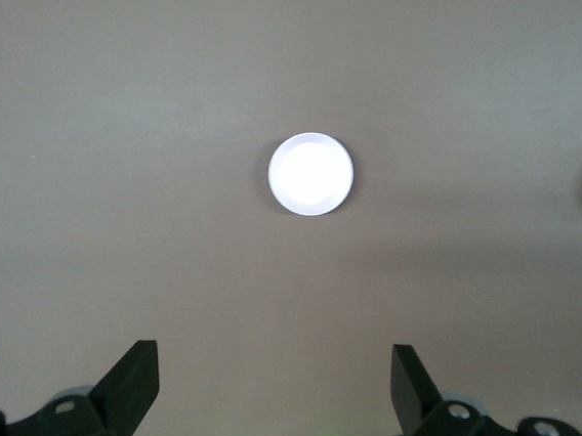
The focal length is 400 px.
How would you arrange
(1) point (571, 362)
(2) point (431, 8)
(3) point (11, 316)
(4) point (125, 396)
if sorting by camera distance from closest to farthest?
(4) point (125, 396) → (2) point (431, 8) → (1) point (571, 362) → (3) point (11, 316)

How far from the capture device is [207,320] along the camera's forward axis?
660 millimetres

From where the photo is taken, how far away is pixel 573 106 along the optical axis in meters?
0.574

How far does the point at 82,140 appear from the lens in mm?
624

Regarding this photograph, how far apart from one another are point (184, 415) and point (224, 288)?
9.62 inches

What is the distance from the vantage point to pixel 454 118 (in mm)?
587

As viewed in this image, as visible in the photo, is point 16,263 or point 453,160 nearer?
point 453,160

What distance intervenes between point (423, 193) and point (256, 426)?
48.3cm

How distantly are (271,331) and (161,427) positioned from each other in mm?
269

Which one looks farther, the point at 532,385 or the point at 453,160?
the point at 532,385

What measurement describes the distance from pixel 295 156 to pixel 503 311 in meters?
0.414

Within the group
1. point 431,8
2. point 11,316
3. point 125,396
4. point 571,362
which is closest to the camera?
point 125,396

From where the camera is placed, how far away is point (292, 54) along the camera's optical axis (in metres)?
0.586

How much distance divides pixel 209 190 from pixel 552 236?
541 mm

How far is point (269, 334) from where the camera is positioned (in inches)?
25.84

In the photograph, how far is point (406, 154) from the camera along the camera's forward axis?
0.599m

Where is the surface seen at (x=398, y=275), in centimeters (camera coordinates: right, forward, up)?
(17.0, 62.8, -9.2)

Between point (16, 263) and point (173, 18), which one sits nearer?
point (173, 18)

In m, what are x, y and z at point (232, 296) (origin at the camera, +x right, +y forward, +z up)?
(-0.096, 0.650, -0.128)

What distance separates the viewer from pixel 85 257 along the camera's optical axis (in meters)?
0.654

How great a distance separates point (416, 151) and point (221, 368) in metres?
0.475

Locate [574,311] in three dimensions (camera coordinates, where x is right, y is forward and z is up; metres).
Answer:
(0.452, 0.618, -0.150)

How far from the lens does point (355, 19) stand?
0.573 metres
